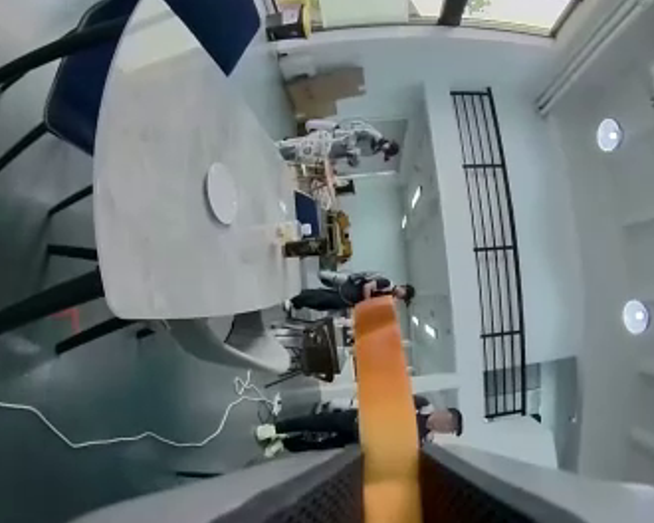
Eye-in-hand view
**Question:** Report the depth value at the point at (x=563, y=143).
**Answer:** 4.39 meters.

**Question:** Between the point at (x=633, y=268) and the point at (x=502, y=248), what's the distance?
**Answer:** 2.06 meters.

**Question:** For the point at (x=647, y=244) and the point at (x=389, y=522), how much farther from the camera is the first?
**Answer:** 2.62 meters.

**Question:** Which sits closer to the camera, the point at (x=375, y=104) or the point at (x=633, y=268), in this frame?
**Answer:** The point at (x=633, y=268).

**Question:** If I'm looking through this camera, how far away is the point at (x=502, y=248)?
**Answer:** 4.35 meters.

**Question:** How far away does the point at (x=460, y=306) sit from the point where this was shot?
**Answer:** 4.39 meters.

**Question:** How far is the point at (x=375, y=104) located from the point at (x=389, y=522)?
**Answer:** 6.06 meters.

